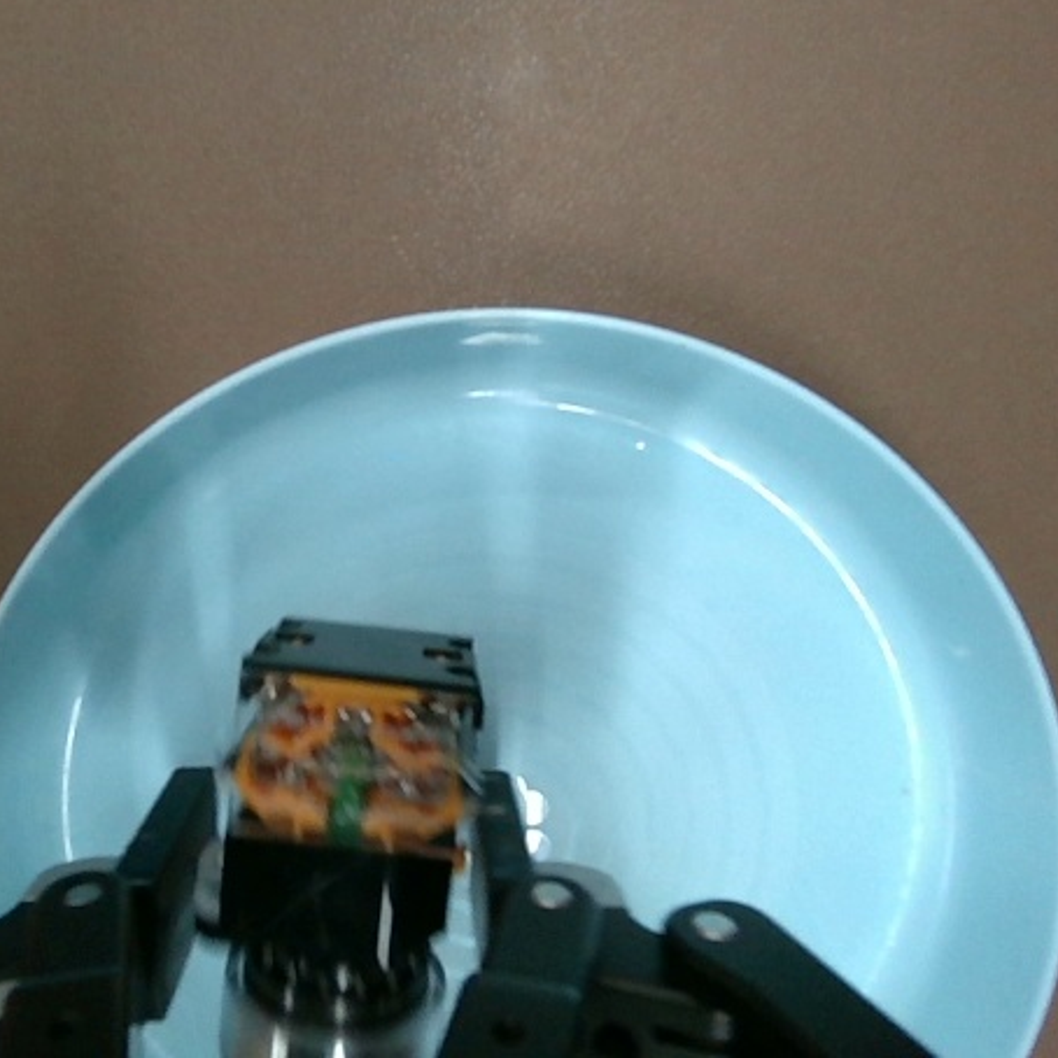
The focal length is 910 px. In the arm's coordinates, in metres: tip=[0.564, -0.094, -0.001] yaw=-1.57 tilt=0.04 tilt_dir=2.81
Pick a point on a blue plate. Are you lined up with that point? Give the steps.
Blue plate: at (770, 695)
Spot straight below the gripper: (339, 850)
Error right in the image ≈ 0.077 m
Error up in the image ≈ 0.029 m
Image right, in the arm's axes = (cos(yaw), sin(yaw)) = (cos(-1.57), sin(-1.57)) = (0.001, -1.000)
Image up, in the arm's axes = (-sin(yaw), cos(yaw)) = (1.000, 0.001)
Move = error right · image right + error up · image up = 0.077 · (0.001, -1.000) + 0.029 · (1.000, 0.001) = (0.029, -0.077) m
Goal = tip + move = (0.564, -0.094) + (0.029, -0.077) = (0.593, -0.171) m
Length of the move = √(0.029² + (-0.077)²) = 0.082 m
Lined up (within 0.02 m)? 0.082 ≥ 0.02, so no
